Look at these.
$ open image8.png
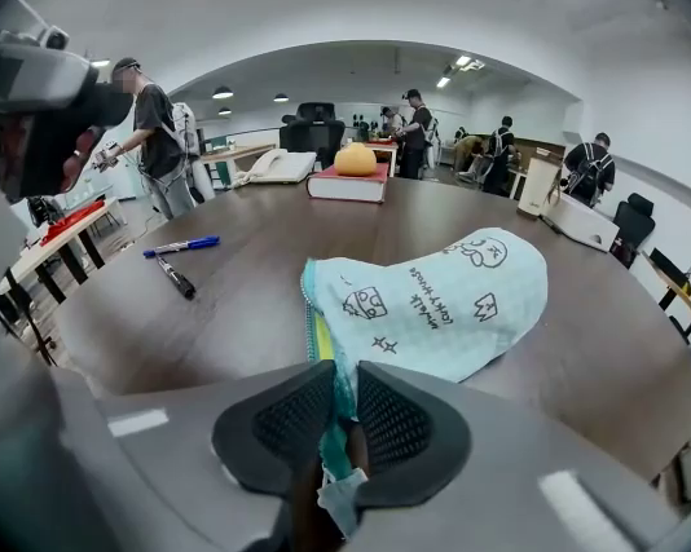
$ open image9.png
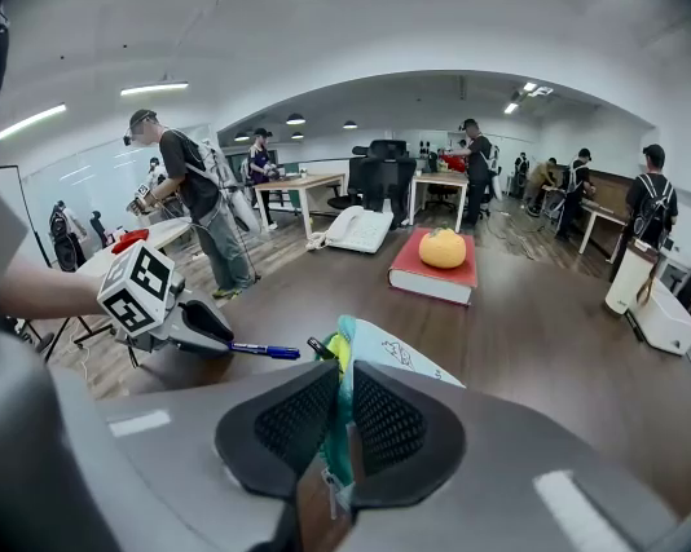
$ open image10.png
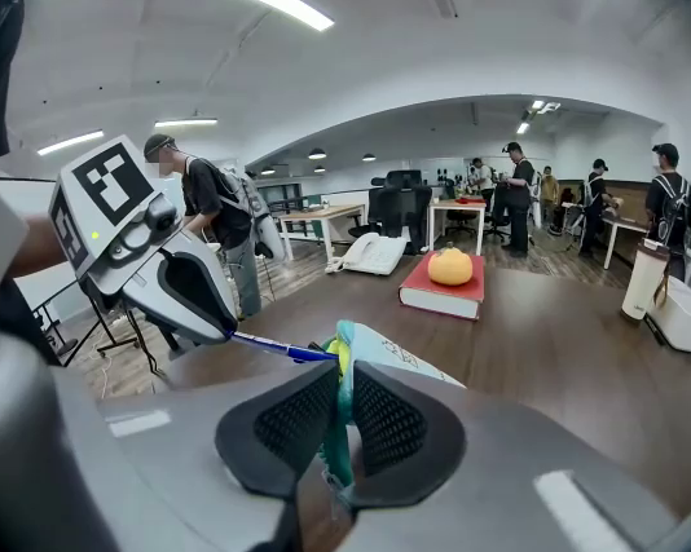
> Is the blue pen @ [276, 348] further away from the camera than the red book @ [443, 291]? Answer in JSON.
{"answer": false}
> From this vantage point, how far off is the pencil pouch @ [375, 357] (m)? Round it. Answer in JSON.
{"answer_m": 0.13}
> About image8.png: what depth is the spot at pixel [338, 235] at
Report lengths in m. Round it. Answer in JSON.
{"answer_m": 0.28}
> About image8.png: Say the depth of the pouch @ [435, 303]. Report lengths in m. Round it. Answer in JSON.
{"answer_m": 0.12}
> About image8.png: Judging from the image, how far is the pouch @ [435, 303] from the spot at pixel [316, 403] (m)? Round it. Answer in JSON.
{"answer_m": 0.09}
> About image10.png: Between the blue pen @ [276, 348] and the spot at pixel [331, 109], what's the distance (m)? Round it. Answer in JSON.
{"answer_m": 3.84}
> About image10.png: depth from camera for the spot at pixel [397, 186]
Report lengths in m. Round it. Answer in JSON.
{"answer_m": 1.60}
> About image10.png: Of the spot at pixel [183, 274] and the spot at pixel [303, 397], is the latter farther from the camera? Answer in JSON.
{"answer": false}
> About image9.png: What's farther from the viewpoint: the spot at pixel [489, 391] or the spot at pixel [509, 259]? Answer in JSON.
{"answer": "spot at pixel [509, 259]"}
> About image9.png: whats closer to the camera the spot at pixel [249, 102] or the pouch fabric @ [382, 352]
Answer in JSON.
{"answer": "pouch fabric @ [382, 352]"}
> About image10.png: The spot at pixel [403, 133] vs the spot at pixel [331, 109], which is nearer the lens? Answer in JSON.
{"answer": "spot at pixel [331, 109]"}
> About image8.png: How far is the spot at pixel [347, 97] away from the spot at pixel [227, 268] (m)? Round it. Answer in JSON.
{"answer_m": 5.71}
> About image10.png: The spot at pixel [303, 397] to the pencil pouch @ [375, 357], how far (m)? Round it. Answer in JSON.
{"answer_m": 0.06}
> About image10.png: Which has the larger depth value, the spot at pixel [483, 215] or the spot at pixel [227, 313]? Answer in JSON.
{"answer": "spot at pixel [483, 215]"}
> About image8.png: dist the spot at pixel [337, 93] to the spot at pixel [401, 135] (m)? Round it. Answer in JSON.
{"answer_m": 2.55}
